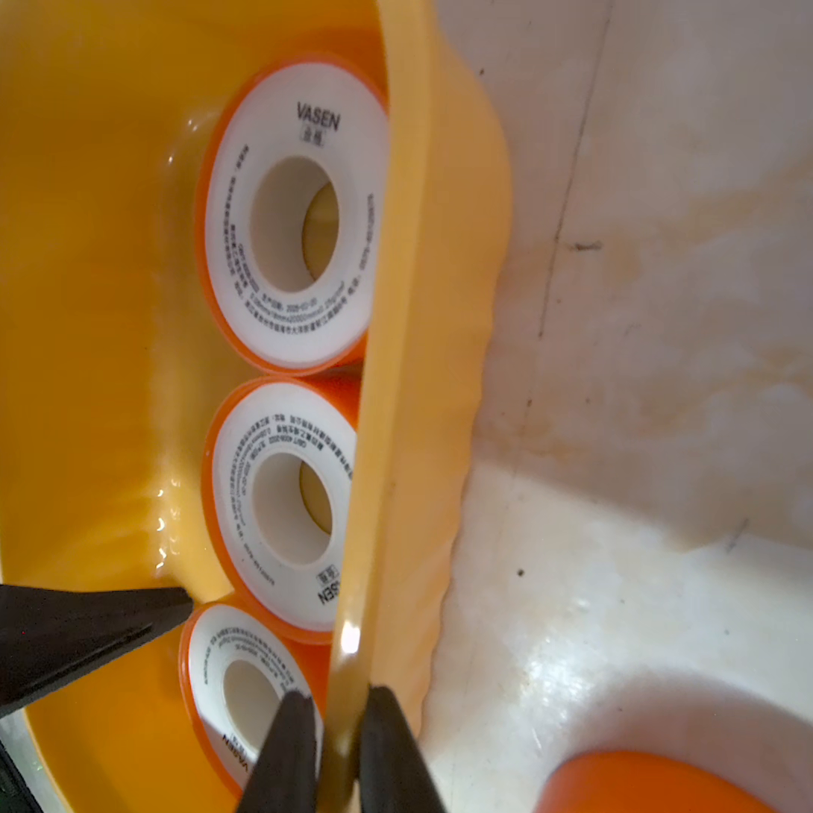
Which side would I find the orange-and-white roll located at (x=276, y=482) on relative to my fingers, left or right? Left
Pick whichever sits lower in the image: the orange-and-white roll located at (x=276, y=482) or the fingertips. The fingertips
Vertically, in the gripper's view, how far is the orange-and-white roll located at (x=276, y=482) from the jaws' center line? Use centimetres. Up: 0.5 cm
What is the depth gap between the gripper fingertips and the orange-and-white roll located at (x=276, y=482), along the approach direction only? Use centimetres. Roughly 7.1 cm
